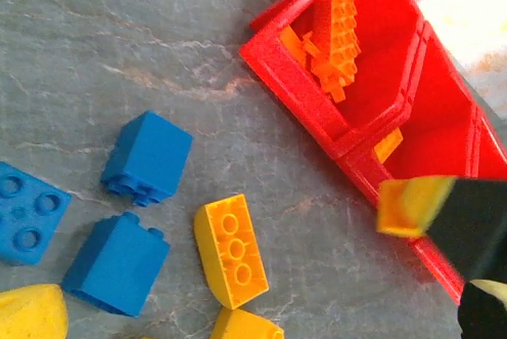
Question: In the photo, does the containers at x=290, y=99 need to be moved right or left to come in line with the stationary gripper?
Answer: left

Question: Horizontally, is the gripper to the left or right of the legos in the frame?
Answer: right

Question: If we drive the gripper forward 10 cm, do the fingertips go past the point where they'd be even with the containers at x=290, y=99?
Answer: Nope

